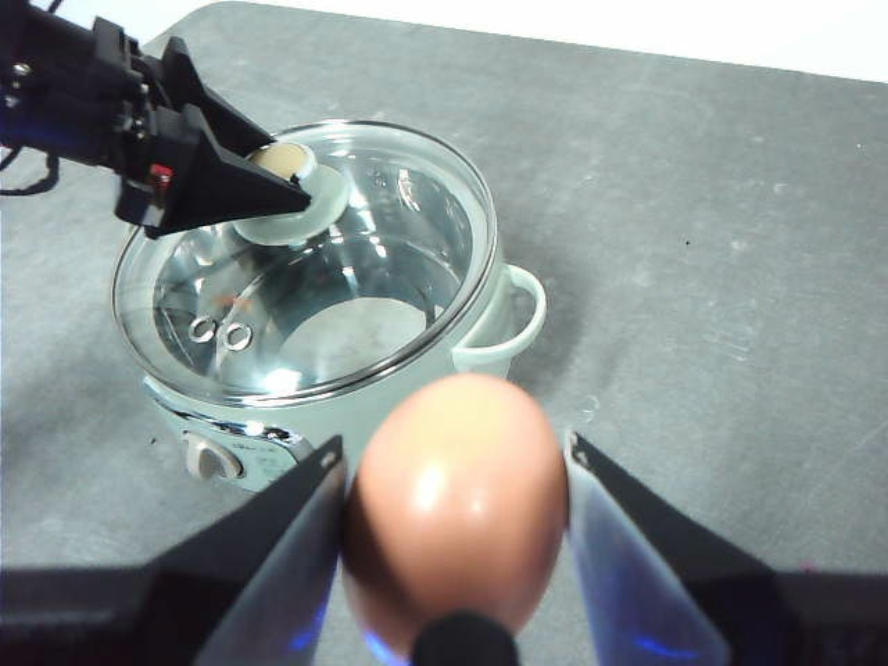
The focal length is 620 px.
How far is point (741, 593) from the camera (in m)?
0.06
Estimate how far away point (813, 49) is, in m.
0.65
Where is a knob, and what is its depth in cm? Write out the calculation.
Location: (208, 458)
Endpoints: (187, 451), (239, 475)
Size in pixels = √((239 − 187)² + (475 − 451)²) = 57 px
Actual size ≈ 3.3 cm
Distance from the camera = focal length × actual size ÷ size in pixels = 620 × 3.3 ÷ 57 = 35.9 cm
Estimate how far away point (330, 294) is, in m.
0.52
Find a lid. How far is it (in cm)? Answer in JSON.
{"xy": [414, 215], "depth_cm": 46.9}
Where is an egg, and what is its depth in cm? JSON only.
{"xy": [458, 502], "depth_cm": 10.2}
